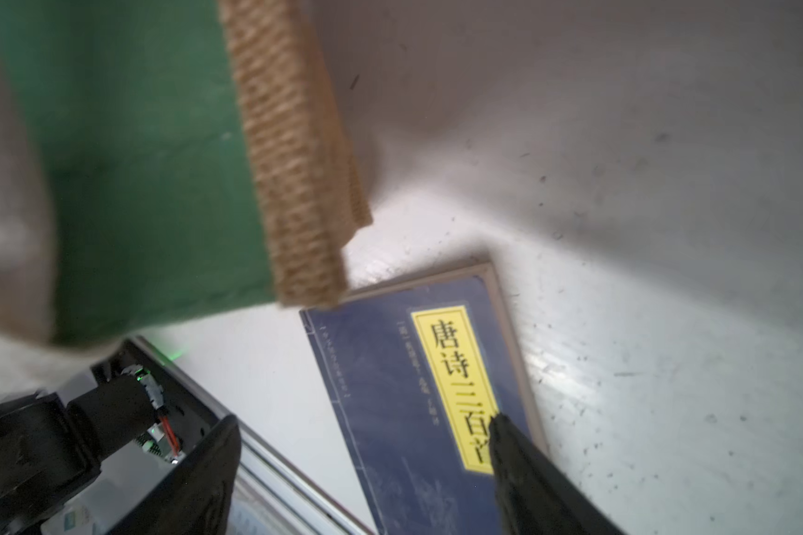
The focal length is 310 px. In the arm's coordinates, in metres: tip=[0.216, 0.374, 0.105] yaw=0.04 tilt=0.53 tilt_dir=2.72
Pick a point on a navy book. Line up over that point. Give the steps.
Navy book: at (415, 350)
Spot straight below the gripper: (438, 324)
Offset right in the picture ≈ -0.012 m
Offset up in the picture ≈ -0.019 m
Picture right, in the arm's axes = (cos(yaw), sin(yaw)) = (cos(0.04), sin(0.04)) = (0.999, 0.040)
Picture up, in the arm's axes = (-sin(yaw), cos(yaw)) = (-0.040, 0.999)
Move = offset right × picture right + offset up × picture up = -0.012 × (0.999, 0.040) + (-0.019) × (-0.040, 0.999) = (-0.011, -0.019) m
New position = tip + move = (0.216, 0.374) + (-0.011, -0.019) = (0.205, 0.355) m
Distance to move = √((-0.011)² + (-0.019)²) = 0.022 m
Lined up already (within 0.02 m)? 0.022 ≥ 0.02, so no
